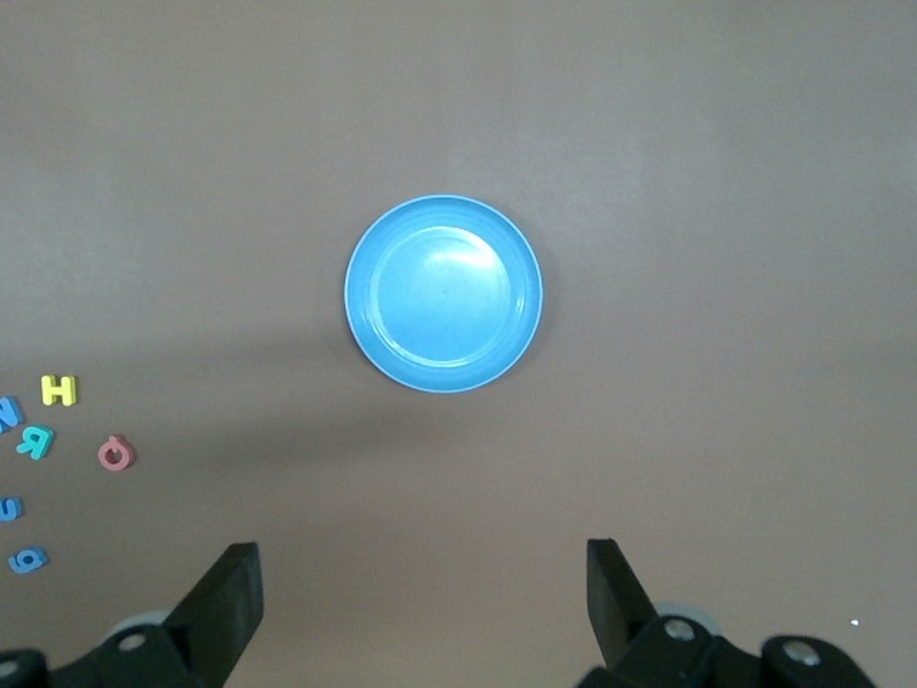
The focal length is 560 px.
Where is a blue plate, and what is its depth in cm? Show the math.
Position in the image: (444, 294)
Opposite edges: (344, 294), (543, 294)
Apparent span = 543 − 344 = 199 px
Real span ≈ 19.9 cm
Depth = focal length × real span / apparent span = 560 × 19.9 / 199 = 56.0 cm
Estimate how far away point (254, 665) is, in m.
0.635
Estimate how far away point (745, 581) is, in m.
0.629
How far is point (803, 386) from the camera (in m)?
0.597
